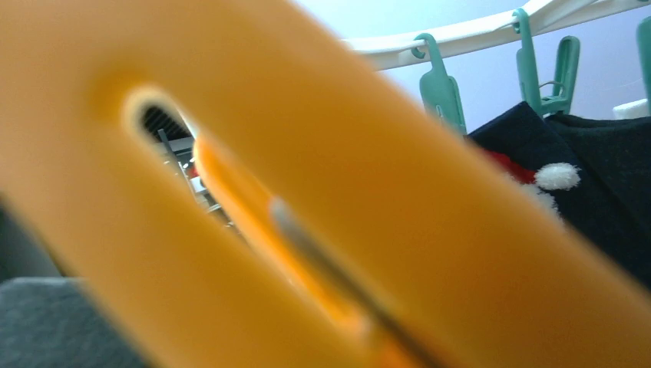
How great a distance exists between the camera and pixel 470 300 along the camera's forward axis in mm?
33

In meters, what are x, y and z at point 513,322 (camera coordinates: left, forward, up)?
(-0.018, 0.031, -0.014)

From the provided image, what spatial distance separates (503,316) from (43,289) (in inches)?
1.82

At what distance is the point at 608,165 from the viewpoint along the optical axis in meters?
0.133

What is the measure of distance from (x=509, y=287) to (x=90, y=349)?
0.041 meters

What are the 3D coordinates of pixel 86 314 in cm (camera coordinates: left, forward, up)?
(2.3, 3.2, -1.3)

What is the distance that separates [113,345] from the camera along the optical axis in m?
0.031

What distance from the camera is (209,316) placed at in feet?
0.126

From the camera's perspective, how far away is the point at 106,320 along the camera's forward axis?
0.107ft

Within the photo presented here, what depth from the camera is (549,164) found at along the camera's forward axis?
0.459 feet

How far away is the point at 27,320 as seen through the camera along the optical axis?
31mm

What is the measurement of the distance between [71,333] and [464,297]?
38mm

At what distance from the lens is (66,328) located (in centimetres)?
3.1

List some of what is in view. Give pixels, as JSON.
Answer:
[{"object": "orange peg", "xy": [384, 192]}]
